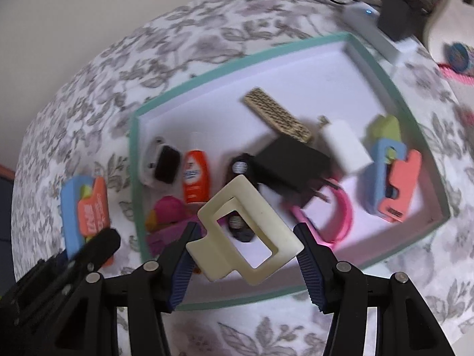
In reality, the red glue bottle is 2.6 cm wide.
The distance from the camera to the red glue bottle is 18.9 cm.
